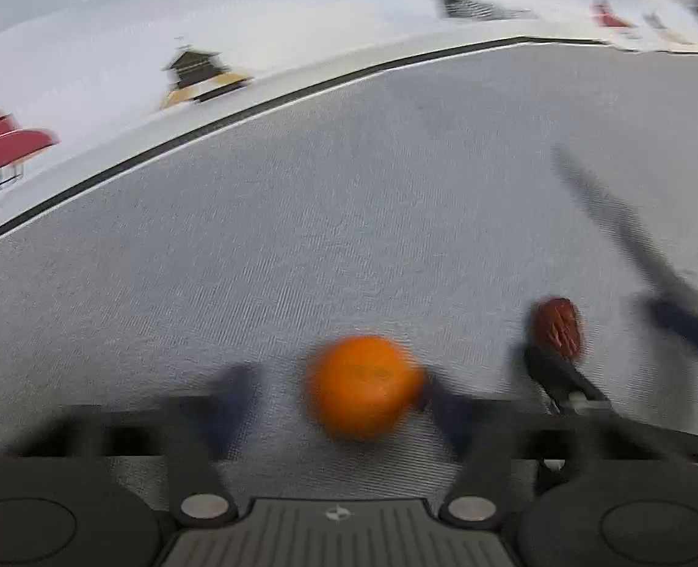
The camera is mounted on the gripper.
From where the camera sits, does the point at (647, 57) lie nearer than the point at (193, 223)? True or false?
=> False.
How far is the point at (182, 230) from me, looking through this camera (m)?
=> 0.19 meters.
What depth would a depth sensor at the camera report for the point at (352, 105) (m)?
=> 0.24 meters.
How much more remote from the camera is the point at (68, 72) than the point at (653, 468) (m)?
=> 0.15 meters.
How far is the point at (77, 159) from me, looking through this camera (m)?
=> 0.20 meters.
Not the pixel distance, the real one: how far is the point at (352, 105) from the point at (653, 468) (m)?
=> 0.23 meters.
